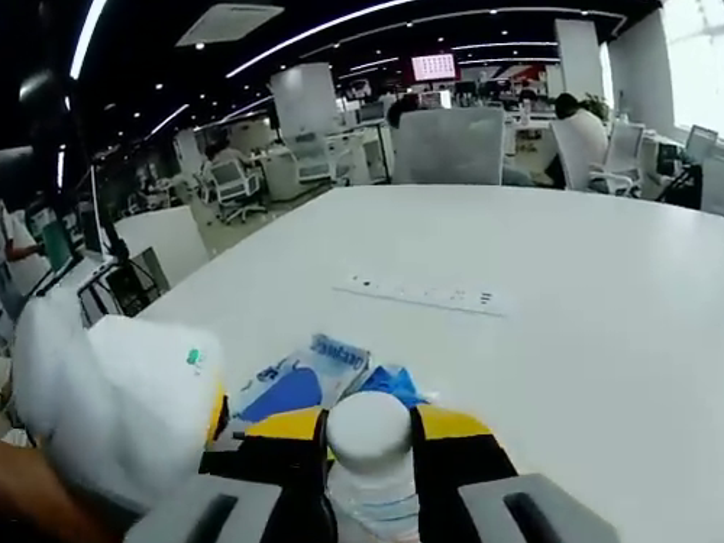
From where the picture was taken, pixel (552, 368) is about 29.3 centimetres away.
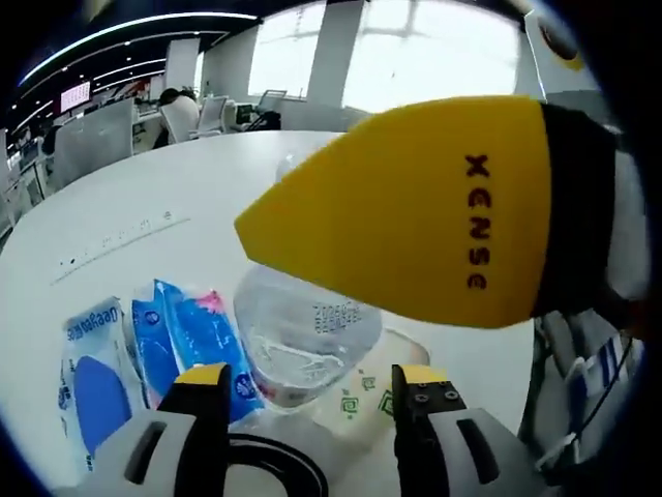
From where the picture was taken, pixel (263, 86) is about 279.7 centimetres away.
